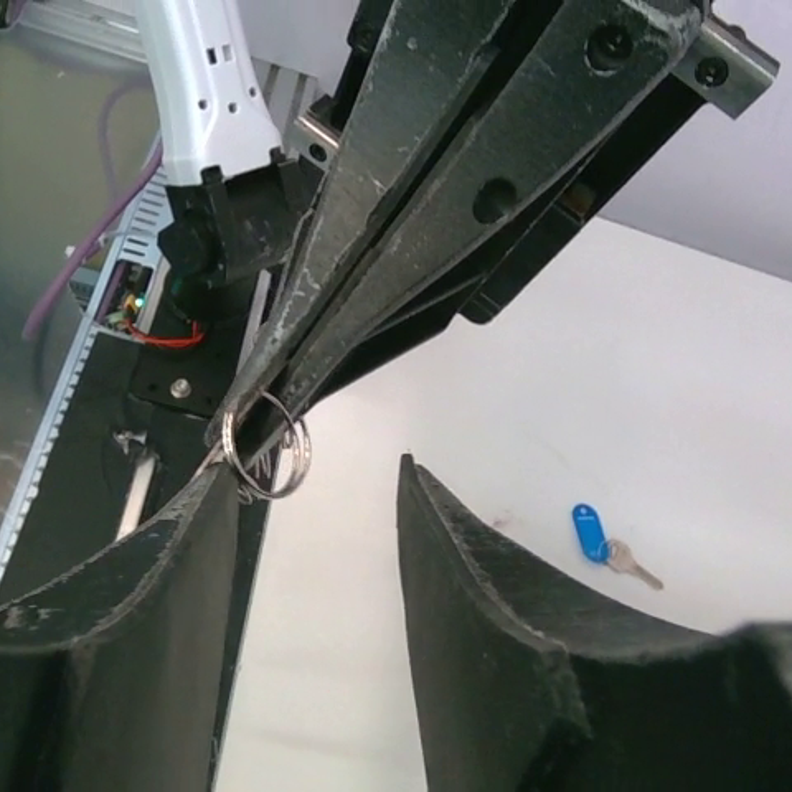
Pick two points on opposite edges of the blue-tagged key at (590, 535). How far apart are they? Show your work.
Physical span: about 4.7 cm
Endpoints: (580, 503), (600, 563)
Span in the image = sqrt((600 - 580)^2 + (563 - 503)^2) = 63 px
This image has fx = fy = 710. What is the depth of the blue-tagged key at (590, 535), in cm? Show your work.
Distance = focal length * physical span / span in the image = 710 * 4.7 / 63 = 53.0 cm
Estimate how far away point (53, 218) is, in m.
0.564
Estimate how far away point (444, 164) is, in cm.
14.2
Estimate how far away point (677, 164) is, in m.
0.753
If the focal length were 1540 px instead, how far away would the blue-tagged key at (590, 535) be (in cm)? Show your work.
Distance = focal length * physical span / span in the image = 1540 * 4.7 / 63 = 114.9 cm
